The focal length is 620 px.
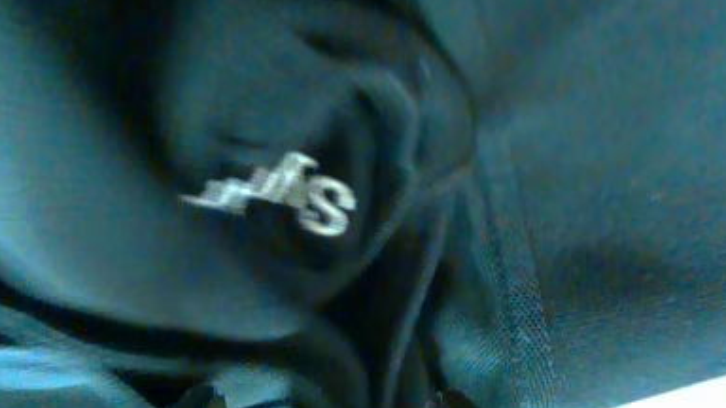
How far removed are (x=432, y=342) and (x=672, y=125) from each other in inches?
2.68

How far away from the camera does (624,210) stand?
0.132m

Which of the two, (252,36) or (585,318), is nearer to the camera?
(252,36)

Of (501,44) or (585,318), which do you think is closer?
(501,44)

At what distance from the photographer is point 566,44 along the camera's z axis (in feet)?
0.369

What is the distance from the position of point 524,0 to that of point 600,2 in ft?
0.043

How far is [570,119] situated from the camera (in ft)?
0.399

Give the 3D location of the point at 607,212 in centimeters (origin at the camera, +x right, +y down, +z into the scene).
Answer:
(5.1, 0.2, 13.3)

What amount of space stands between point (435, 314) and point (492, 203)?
2.9 centimetres

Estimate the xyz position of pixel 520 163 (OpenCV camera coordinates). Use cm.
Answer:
(3.2, -0.8, 12.6)

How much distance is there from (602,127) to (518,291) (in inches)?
1.59

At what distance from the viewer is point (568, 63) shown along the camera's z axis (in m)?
0.115

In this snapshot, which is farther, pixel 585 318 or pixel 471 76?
pixel 585 318

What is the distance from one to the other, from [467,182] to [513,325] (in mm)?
39

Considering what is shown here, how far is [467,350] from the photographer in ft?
0.475

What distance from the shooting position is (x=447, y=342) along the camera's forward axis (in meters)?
0.144

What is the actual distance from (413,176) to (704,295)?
0.253 ft

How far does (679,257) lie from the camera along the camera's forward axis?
139 mm

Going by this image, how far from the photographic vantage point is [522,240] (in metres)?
0.135

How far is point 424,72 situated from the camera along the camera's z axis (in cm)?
11.1

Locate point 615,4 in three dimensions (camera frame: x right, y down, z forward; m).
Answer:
(0.043, -0.035, 0.108)
